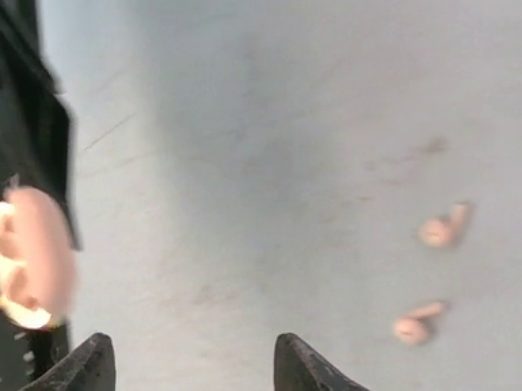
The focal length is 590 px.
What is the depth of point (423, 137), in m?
0.359
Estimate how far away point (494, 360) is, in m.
0.326
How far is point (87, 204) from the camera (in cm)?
43.6
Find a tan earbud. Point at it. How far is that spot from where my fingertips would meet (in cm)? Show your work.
Where the fingertips would meet: pixel (191, 346), depth: about 14.9 cm
Tan earbud: pixel (442, 228), depth: about 34.2 cm
Forward = object depth - fingertip depth = 34.2 - 14.9 = 19.3 cm
Right of the fingertips: about 14.6 cm
Down from the fingertips: about -4.6 cm
Distance = sqrt(forward^2 + right^2 + down^2) = sqrt(19.3^2 + 14.6^2 + (-4.6)^2) = 24.6 cm
